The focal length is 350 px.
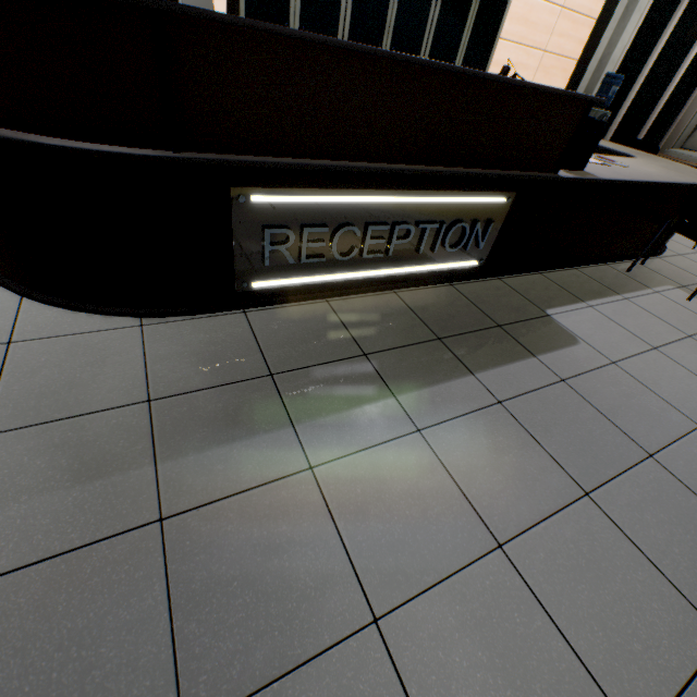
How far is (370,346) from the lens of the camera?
6.18ft

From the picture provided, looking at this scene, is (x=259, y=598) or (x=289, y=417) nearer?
(x=259, y=598)

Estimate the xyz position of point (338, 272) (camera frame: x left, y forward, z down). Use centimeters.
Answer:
(6, 206, -45)

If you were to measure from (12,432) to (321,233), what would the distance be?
1506 millimetres

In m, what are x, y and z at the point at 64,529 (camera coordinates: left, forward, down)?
(0.83, 1.02, 0.53)

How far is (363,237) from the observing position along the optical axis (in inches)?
77.3

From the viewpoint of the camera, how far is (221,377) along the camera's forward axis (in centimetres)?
155

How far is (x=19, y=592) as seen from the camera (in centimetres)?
90

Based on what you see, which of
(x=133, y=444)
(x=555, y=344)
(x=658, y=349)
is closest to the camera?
(x=133, y=444)

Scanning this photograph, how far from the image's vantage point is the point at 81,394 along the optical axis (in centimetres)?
137

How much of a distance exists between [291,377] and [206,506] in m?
0.65

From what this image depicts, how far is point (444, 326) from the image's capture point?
84.6 inches

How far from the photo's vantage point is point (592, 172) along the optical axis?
103 inches

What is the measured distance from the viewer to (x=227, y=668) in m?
0.86

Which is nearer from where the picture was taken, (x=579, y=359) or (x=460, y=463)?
(x=460, y=463)

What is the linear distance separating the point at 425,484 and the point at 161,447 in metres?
0.98

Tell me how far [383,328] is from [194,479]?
1247 millimetres

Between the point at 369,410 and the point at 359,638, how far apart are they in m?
0.80

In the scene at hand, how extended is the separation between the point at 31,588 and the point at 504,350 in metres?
2.19

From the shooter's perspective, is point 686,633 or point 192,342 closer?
point 686,633

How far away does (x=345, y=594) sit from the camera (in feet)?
3.34

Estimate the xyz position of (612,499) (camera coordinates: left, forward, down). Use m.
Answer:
(-1.07, 1.41, 0.61)

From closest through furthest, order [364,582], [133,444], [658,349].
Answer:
1. [364,582]
2. [133,444]
3. [658,349]
